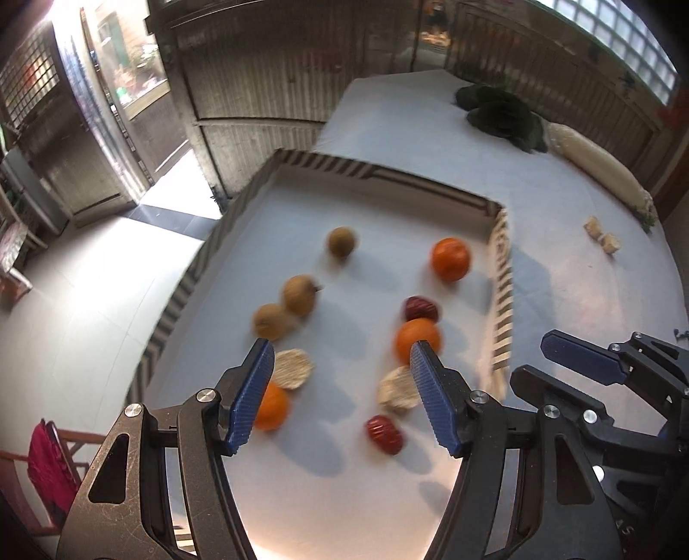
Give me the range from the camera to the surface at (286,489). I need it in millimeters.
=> About 132 millimeters
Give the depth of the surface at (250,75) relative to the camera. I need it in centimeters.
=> About 57.5 centimeters
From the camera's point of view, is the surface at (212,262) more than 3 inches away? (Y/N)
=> Y
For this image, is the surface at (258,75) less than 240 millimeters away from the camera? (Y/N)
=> N
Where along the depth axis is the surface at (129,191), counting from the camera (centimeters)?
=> About 125.2 centimeters
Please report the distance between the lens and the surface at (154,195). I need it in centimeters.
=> About 139.9 centimeters
